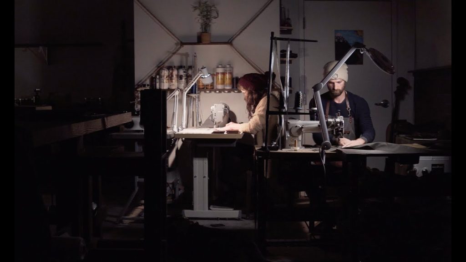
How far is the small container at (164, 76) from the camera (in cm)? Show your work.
Opposite edges: (164, 67), (163, 89)
True size ≈ 24.3 cm
Size in the image = √((164 − 163)² + (89 − 67)²) = 22 px
Focal length ≈ 460 px
Distance from the camera = focal length × true size ÷ size in the image = 460 × 24.3 ÷ 22 = 508.1 cm
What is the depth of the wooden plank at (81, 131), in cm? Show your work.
Opposite edges: (32, 139), (132, 119)
True size ≈ 33.5 cm
Size in the image = √((132 − 32)² + (139 − 119)²) = 102 px
Distance from the camera = focal length × true size ÷ size in the image = 460 × 33.5 ÷ 102 = 151.1 cm
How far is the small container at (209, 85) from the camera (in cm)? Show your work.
Opposite edges: (210, 73), (209, 89)
True size ≈ 17.4 cm
Size in the image = √((210 − 209)² + (89 − 73)²) = 16 px
Distance from the camera = focal length × true size ÷ size in the image = 460 × 17.4 ÷ 16 = 500.2 cm
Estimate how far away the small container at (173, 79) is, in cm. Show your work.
Opposite edges: (173, 66), (173, 89)
True size ≈ 25.1 cm
Size in the image = 89 − 66 = 23 px
Distance from the camera = focal length × true size ÷ size in the image = 460 × 25.1 ÷ 23 = 502.0 cm
